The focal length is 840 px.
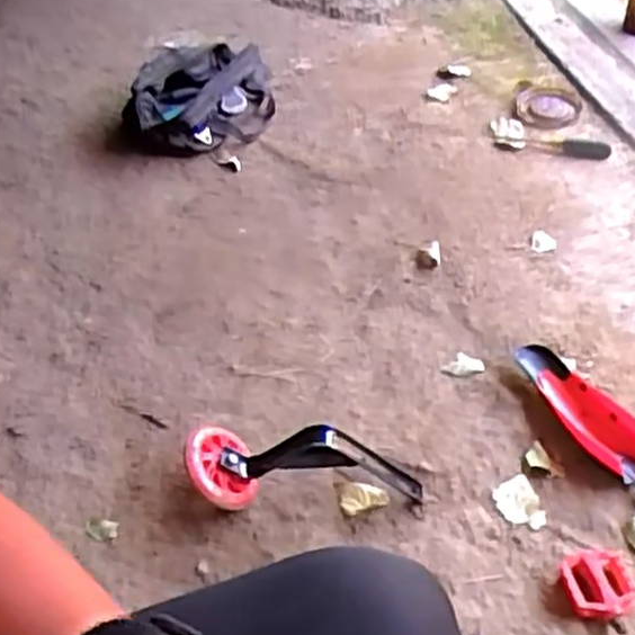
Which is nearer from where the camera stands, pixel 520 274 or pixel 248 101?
pixel 520 274

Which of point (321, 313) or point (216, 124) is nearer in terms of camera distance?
point (321, 313)

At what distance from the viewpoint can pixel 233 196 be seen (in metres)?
1.508

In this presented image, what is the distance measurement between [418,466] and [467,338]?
0.854 feet

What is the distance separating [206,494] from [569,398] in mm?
501

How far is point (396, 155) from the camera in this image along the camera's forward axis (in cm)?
159.2

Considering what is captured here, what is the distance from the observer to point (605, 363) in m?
1.191

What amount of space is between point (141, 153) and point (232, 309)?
444 mm

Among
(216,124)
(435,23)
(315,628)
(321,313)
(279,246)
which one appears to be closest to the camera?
(315,628)

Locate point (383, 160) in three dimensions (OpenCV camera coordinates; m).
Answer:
(0.124, -0.297, 1.593)

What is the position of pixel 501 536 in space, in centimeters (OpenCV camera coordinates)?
(22.1, 26.4, 100.1)

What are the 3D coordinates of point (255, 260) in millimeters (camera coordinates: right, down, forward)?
(-102, -93, 1369)

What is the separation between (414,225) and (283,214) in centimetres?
23.4

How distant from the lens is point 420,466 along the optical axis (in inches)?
41.90

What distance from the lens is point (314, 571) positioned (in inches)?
17.53

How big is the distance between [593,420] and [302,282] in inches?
19.57

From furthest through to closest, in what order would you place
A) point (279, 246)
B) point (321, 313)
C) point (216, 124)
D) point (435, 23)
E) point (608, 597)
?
point (435, 23) → point (216, 124) → point (279, 246) → point (321, 313) → point (608, 597)

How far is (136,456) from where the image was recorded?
1.084 metres

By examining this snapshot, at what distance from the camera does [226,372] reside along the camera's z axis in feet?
3.874

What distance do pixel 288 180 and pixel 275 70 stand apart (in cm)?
43.0

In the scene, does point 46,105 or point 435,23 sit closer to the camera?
point 46,105

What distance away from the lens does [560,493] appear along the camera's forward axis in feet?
3.420

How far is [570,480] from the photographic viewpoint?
41.50 inches
